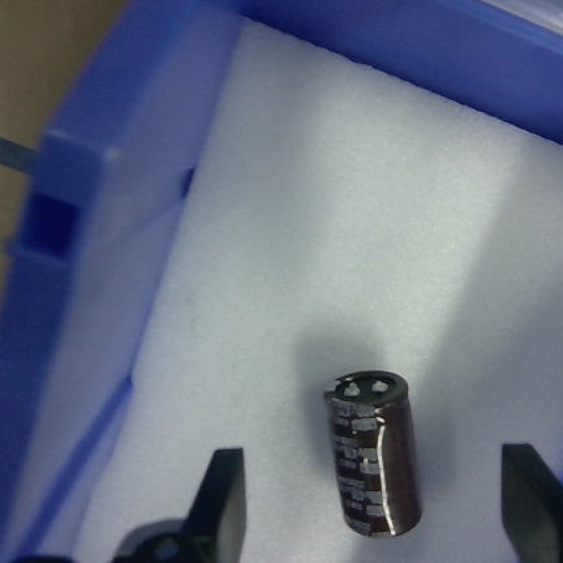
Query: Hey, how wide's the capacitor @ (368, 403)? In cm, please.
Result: 3.0cm or so.
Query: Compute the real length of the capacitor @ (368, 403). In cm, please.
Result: Estimated 6.1cm.
